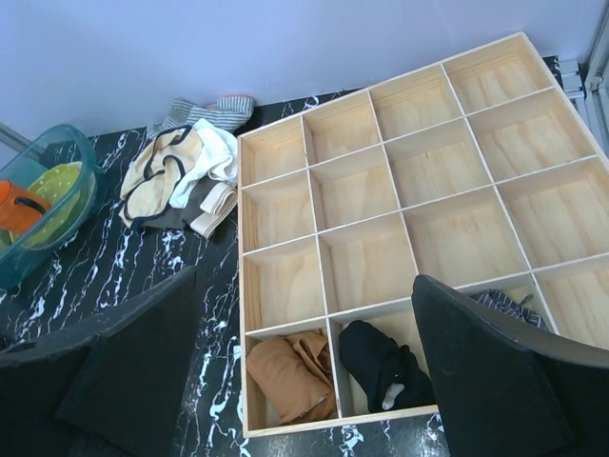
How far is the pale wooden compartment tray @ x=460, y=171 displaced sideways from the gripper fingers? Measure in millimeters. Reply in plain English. The off-center distance of the pale wooden compartment tray @ x=460, y=171 from the gripper centerline is 206 mm right.
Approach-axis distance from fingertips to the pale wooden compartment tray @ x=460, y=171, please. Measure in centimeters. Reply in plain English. Along where the gripper points, the separation between its tips and the pale wooden compartment tray @ x=460, y=171 is 30.1 cm.
